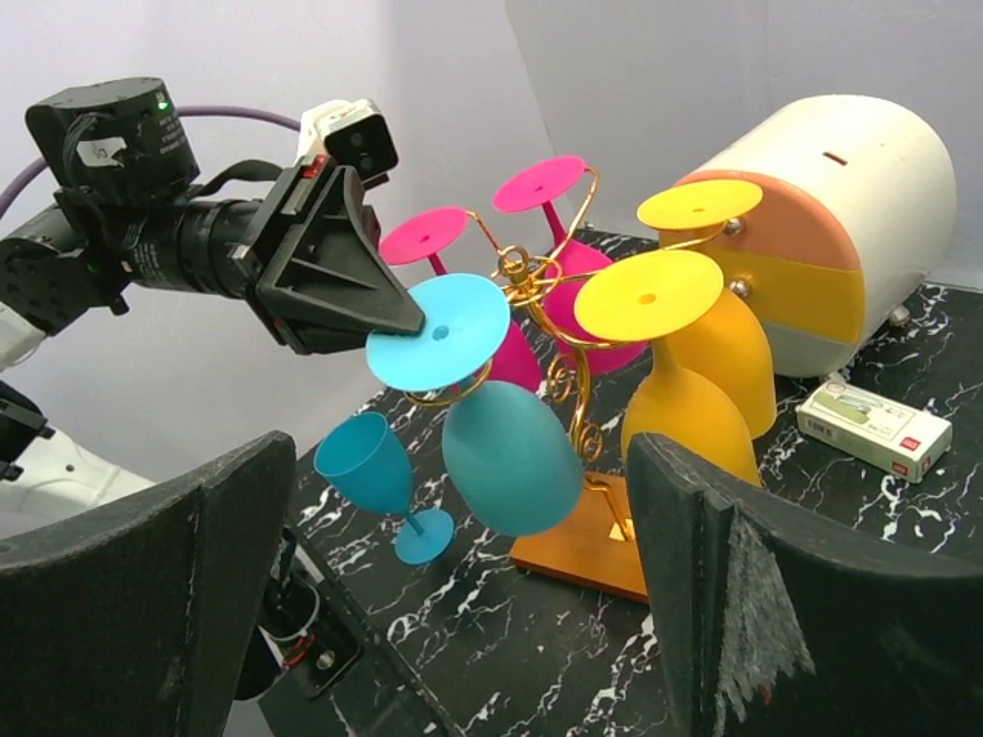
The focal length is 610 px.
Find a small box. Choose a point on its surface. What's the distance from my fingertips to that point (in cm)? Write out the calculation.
Where the fingertips would meet: at (459, 442), depth: about 14.9 cm
Small box: at (876, 429), depth: about 54.1 cm
Ahead = object depth - fingertip depth = 54.1 - 14.9 = 39.2 cm
Right of the fingertips: about 35.5 cm
Down from the fingertips: about 3.3 cm
Total distance = sqrt(ahead^2 + right^2 + down^2) = sqrt(39.2^2 + 35.5^2 + 3.3^2) = 53.0 cm
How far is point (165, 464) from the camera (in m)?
0.831
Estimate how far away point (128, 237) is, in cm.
35.1
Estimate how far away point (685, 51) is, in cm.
77.6
